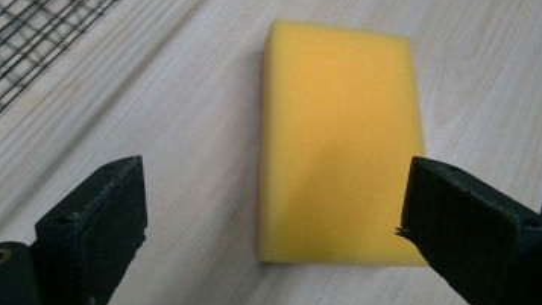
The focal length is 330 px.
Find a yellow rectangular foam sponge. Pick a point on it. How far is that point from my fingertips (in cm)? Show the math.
Where the fingertips would meet: at (275, 170), depth ~ 11.2 cm
Yellow rectangular foam sponge: at (343, 137), depth ~ 14.3 cm
Forward = object depth - fingertip depth = 14.3 - 11.2 = 3.1 cm
Right of the fingertips ~ 3.3 cm
Down from the fingertips ~ -1.3 cm
Straight-line distance = sqrt(forward**2 + right**2 + down**2) = sqrt(3.1**2 + 3.3**2 + (-1.3)**2) = 4.7 cm
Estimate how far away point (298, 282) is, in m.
0.149
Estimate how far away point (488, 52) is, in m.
0.205
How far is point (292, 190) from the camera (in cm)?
13.5
